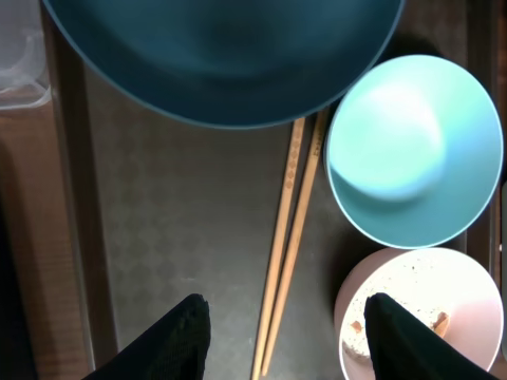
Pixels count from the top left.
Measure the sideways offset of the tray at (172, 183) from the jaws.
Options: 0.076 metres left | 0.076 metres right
0.076 metres left
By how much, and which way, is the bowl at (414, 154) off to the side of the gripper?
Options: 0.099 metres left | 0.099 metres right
0.099 metres right
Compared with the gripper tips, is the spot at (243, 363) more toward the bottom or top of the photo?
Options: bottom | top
bottom
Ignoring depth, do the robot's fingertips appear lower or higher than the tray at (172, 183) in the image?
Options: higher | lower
lower
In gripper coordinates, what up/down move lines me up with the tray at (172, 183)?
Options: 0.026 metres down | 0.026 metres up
0.026 metres down
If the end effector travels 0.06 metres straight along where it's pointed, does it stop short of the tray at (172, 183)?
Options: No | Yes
Yes
